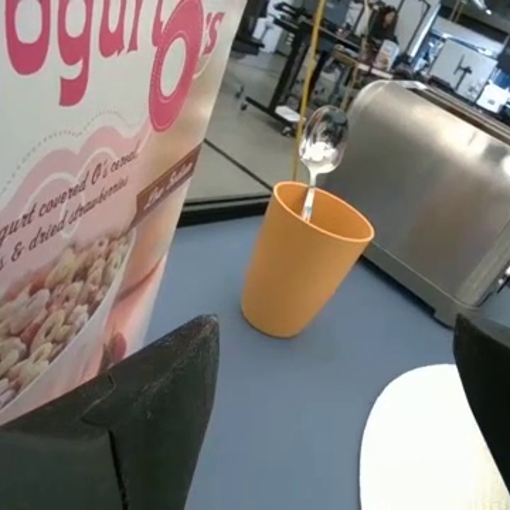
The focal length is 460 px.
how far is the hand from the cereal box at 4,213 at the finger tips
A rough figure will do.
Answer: 8 cm
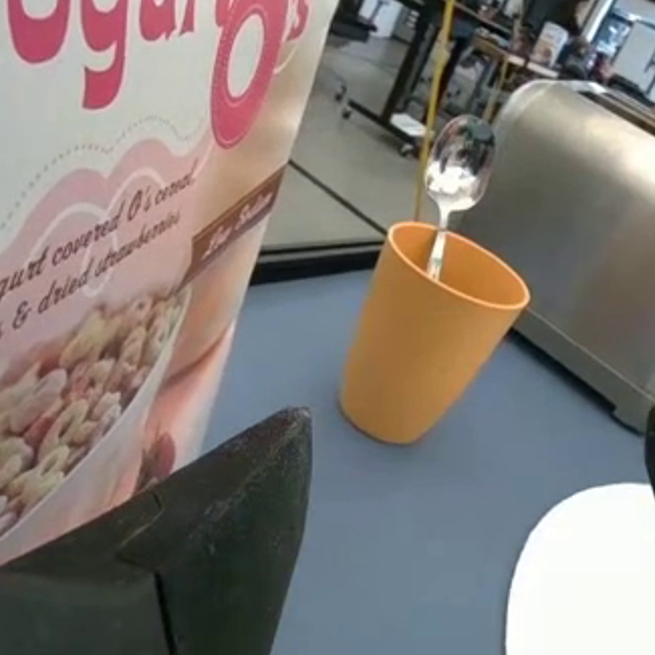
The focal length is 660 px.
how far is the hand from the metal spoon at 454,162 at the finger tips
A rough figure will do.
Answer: 27 cm
